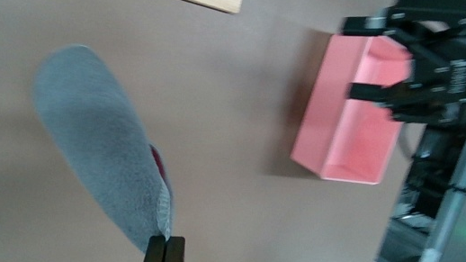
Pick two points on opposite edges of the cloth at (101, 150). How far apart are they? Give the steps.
Real span ≈ 5.5 cm
Edge pixels: (73, 169), (142, 125)
Span in pixels = √((142 − 73)² + (169 − 125)²) = 82 px
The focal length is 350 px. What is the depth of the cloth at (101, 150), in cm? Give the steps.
Distance from the camera = focal length × real span ÷ span in pixels = 350 × 5.5 ÷ 82 = 23.5 cm
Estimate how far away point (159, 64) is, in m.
0.585
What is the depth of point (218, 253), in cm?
79.1
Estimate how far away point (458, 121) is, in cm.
38.7
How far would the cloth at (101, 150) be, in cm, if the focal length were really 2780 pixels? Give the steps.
Distance from the camera = focal length × real span ÷ span in pixels = 2780 × 5.5 ÷ 82 = 186.5 cm
